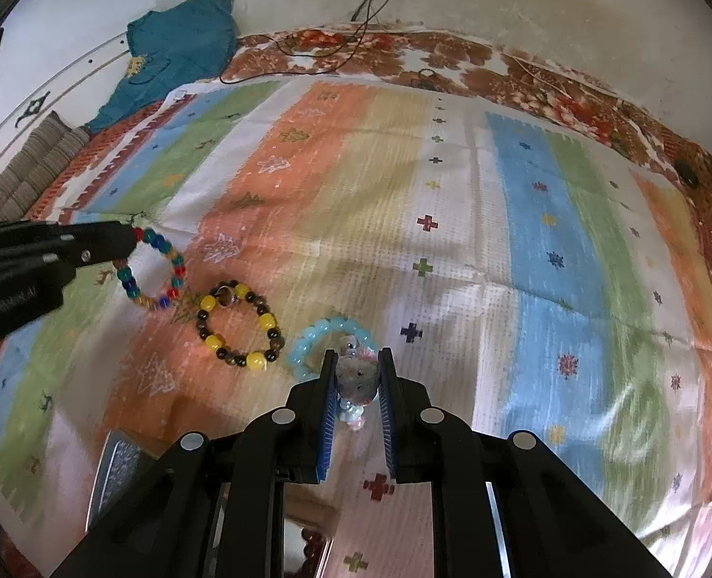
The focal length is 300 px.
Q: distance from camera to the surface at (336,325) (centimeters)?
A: 22.5 centimeters
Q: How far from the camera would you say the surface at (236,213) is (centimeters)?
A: 29.0 centimeters
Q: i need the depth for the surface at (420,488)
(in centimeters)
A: 15.8 centimeters
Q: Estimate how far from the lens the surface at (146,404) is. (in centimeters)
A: 18.4 centimeters
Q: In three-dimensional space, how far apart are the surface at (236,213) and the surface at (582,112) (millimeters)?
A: 734 millimeters
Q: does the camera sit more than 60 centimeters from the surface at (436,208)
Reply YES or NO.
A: NO
